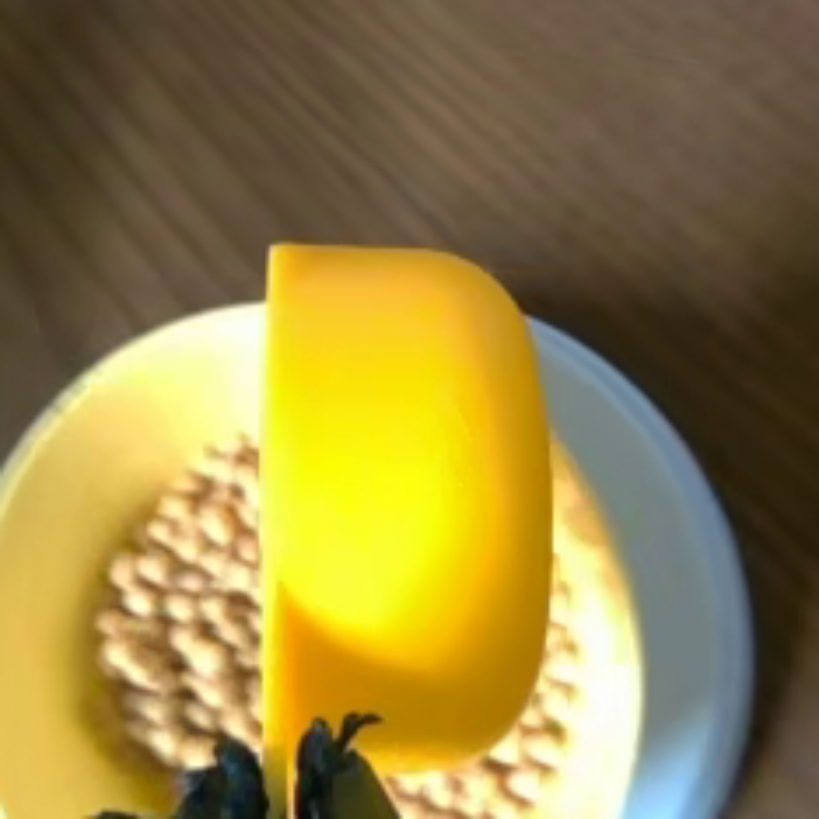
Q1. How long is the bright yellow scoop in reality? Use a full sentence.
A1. From one end to the other, the bright yellow scoop is roughly 0.056 m.

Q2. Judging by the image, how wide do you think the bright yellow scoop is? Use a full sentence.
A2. The breadth of the bright yellow scoop is about 0.029 m.

